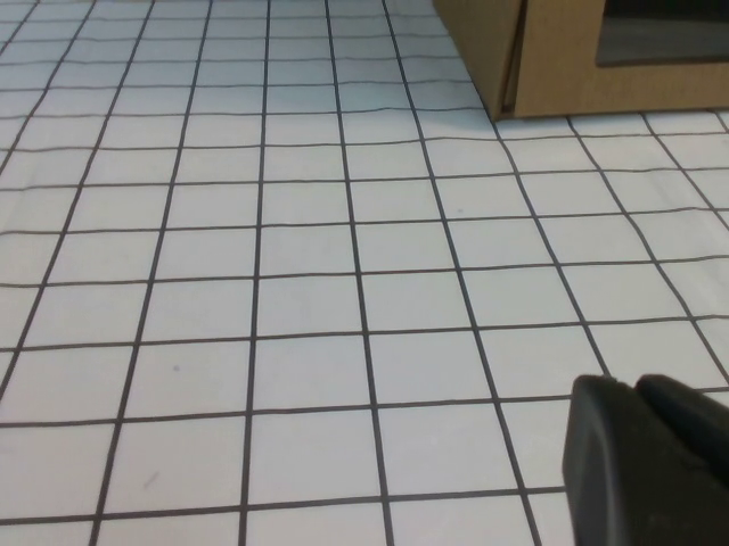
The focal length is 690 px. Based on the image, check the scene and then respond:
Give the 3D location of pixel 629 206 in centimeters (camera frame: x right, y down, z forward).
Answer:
(14.4, -4.0, 36.7)

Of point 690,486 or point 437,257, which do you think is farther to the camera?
point 437,257

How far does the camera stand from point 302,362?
0.924 ft

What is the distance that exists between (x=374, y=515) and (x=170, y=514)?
0.068m

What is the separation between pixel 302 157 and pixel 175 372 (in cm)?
16.7

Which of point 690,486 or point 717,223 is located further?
point 717,223

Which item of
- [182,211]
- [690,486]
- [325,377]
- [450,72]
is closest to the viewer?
[690,486]

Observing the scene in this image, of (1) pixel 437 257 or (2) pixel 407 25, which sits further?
(2) pixel 407 25

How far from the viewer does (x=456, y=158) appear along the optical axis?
39.9 centimetres

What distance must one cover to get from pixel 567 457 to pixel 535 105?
13.29 inches

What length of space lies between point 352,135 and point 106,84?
0.564ft

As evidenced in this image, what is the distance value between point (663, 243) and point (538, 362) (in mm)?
110

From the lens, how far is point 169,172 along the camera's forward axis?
0.382m

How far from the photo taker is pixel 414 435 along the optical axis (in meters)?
0.257

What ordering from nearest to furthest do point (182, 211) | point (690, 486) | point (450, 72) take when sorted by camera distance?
point (690, 486), point (182, 211), point (450, 72)

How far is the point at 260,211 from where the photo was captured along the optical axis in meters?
0.358

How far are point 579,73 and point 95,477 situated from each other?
33.5 centimetres

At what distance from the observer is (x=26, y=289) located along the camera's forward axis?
1.018ft

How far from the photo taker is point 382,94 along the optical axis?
1.492 ft

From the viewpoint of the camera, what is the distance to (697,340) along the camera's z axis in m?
0.296

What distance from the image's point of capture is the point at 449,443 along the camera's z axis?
0.255 m

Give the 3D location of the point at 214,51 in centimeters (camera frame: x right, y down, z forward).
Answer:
(-10.2, -16.6, 49.7)

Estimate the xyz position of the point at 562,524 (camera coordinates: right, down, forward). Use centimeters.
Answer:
(6.8, 8.1, 23.2)
